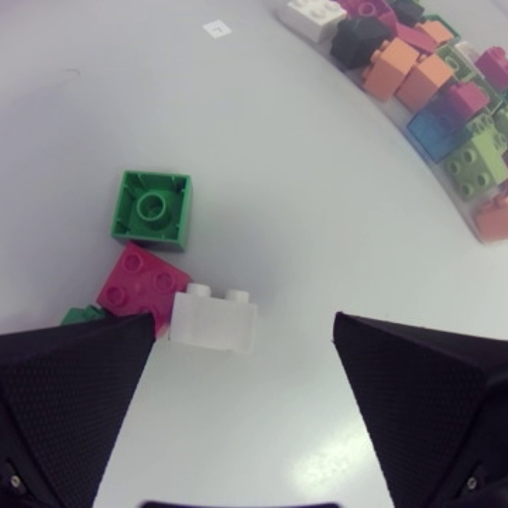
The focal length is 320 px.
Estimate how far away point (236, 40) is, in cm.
19.2
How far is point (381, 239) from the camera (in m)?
0.164
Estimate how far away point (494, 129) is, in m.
0.114
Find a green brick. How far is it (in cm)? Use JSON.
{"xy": [153, 209], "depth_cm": 14.6}
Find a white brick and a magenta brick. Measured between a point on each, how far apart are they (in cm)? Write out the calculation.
White brick: at (212, 318), depth ≈ 11.7 cm
Magenta brick: at (144, 282), depth ≈ 13.0 cm
Difference in the image plane ≈ 3.2 cm
Depth difference = 13.0 − 11.7 = 1.3 cm
Total distance = √(difference in the image plane² + depth difference²) = √(3.2² + 1.3²) = 3.5 cm
